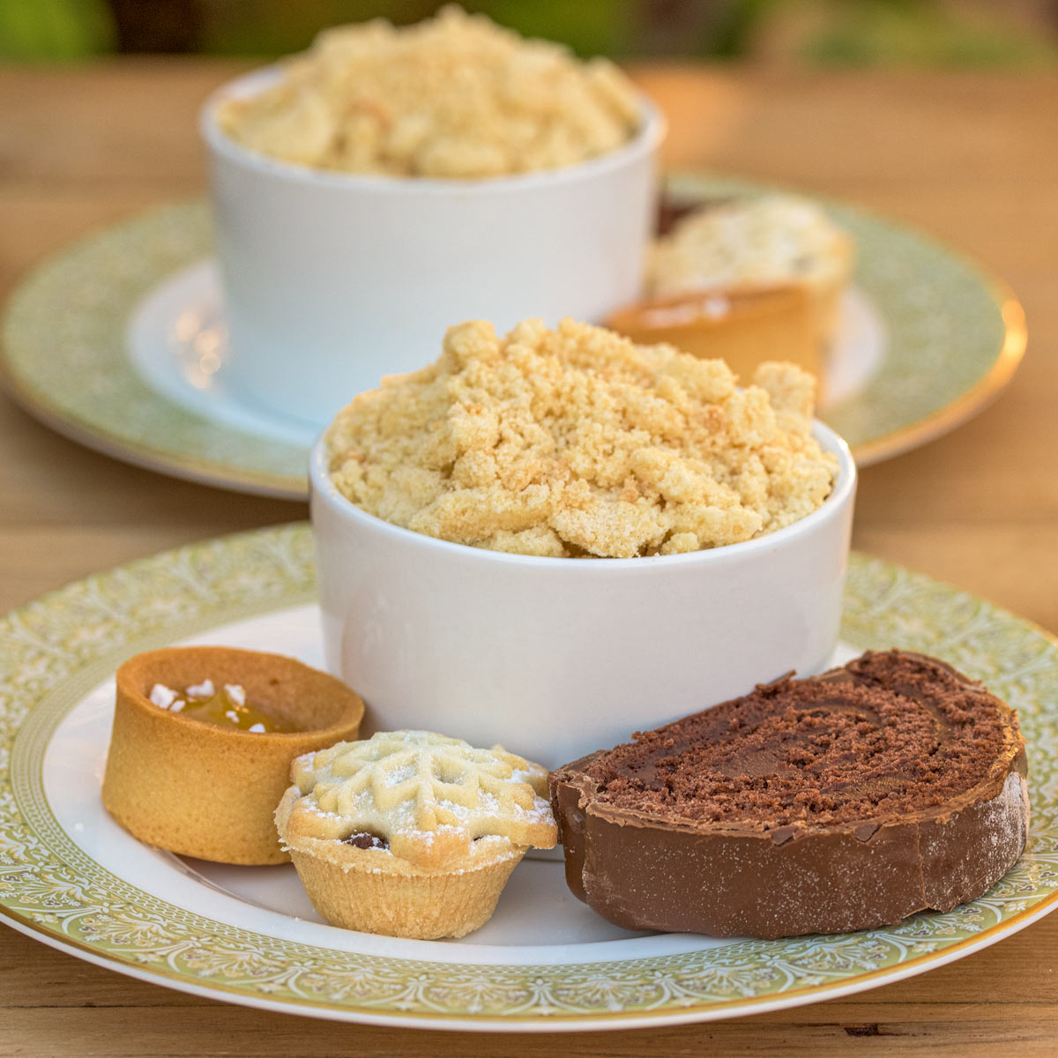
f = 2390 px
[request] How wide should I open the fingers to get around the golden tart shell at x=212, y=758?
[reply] roughly 4.2 centimeters
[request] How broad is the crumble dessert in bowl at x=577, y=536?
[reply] roughly 9.1 centimeters
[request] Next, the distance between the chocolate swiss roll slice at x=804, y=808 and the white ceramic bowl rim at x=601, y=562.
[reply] roughly 5.2 centimeters
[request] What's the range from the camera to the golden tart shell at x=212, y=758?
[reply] roughly 40.6 centimeters
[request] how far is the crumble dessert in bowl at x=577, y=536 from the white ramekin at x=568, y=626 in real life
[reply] roughly 1.5 centimeters
